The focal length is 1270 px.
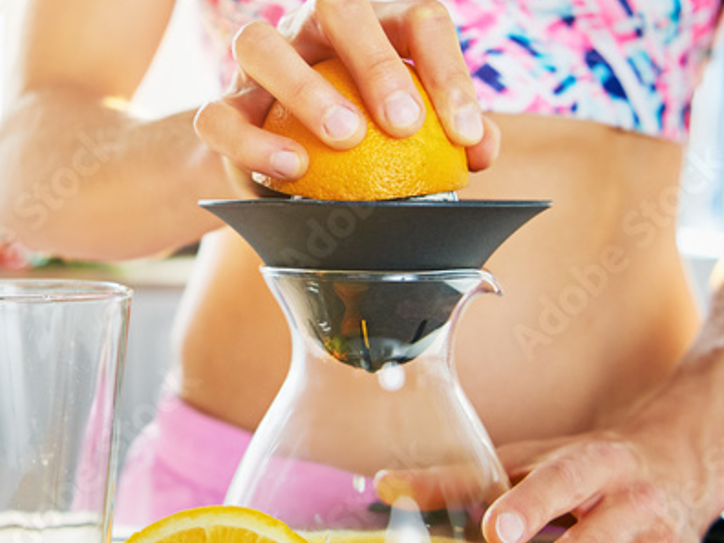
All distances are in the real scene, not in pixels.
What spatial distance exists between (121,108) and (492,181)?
29 centimetres

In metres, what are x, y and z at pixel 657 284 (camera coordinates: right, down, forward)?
(0.23, 0.01, 1.06)

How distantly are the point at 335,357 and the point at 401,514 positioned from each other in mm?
82

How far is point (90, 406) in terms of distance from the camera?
58cm

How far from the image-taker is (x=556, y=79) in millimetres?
981

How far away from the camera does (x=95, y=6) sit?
1.01m

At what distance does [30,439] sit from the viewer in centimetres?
57

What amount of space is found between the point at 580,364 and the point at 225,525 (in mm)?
504

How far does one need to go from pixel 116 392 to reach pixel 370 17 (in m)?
0.22

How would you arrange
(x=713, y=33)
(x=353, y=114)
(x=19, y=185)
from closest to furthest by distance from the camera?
1. (x=353, y=114)
2. (x=19, y=185)
3. (x=713, y=33)

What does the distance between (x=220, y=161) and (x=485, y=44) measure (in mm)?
274

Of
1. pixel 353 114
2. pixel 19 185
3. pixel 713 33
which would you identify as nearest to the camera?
pixel 353 114

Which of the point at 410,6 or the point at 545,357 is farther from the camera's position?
the point at 545,357

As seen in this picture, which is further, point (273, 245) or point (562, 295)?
point (562, 295)

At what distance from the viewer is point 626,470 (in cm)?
70

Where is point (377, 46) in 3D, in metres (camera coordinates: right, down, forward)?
(0.01, -0.10, 0.55)

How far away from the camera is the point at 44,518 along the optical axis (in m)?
0.59

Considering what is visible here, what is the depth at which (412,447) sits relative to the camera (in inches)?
24.7

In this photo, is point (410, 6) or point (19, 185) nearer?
point (410, 6)

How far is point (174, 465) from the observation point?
0.96 meters

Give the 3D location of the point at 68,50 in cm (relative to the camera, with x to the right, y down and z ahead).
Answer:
(-24, -18, 100)

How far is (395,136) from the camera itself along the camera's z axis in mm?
561

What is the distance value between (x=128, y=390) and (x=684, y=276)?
1739 mm
